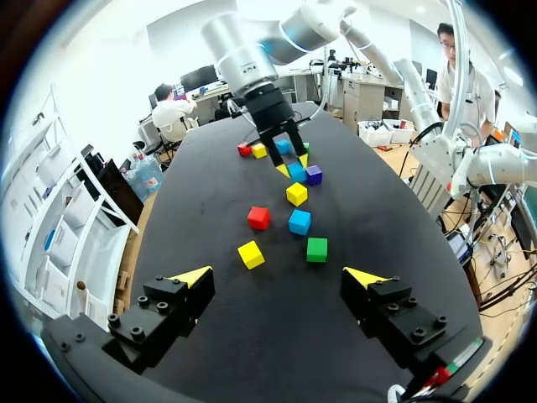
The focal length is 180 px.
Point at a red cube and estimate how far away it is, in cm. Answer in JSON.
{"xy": [260, 216], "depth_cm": 31.6}
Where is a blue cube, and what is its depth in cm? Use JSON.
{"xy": [300, 218], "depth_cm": 30.0}
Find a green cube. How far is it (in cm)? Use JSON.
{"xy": [317, 245], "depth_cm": 26.1}
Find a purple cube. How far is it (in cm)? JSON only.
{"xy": [314, 172], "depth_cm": 37.5}
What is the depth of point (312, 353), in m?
0.175
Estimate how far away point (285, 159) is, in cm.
47.9
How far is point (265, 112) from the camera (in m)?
0.276
